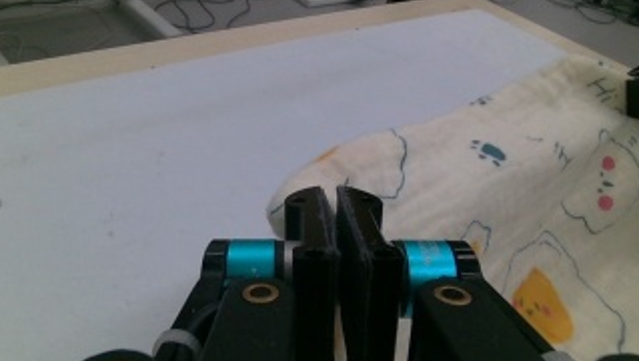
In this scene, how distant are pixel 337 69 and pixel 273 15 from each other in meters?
1.797

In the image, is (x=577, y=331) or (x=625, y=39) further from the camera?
(x=625, y=39)

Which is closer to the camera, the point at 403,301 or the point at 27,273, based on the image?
the point at 403,301

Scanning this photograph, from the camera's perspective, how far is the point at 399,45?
16.25 inches

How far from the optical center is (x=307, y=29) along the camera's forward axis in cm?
41.3

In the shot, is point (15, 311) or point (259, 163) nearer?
point (15, 311)

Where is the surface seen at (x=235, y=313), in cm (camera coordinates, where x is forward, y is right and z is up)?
(6.4, -1.3, -2.0)

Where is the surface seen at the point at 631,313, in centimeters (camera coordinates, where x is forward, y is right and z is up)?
(22.2, 15.4, -6.6)

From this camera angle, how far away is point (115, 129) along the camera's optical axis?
9.93 inches

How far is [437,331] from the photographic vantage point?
64 millimetres

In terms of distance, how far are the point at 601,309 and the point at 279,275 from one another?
20.6cm

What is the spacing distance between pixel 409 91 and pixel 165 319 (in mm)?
258

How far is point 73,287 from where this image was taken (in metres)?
0.173

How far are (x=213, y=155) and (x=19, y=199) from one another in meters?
0.102

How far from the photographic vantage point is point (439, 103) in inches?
13.64

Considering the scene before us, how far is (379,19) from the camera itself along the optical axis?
0.471m

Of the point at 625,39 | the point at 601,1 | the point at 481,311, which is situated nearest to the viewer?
the point at 481,311

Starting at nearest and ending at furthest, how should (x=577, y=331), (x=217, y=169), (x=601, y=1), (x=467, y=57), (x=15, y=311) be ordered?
(x=15, y=311) < (x=577, y=331) < (x=217, y=169) < (x=467, y=57) < (x=601, y=1)

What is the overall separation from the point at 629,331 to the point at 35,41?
6.056 feet

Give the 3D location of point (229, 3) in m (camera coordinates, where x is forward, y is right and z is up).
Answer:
(2.027, -0.421, 0.818)

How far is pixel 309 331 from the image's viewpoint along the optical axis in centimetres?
8.0

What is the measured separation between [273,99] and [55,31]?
5.503ft

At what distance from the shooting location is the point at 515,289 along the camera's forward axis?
0.211 m
